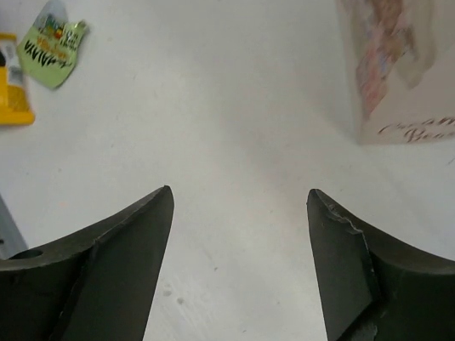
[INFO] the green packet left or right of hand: left
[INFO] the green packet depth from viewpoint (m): 0.416
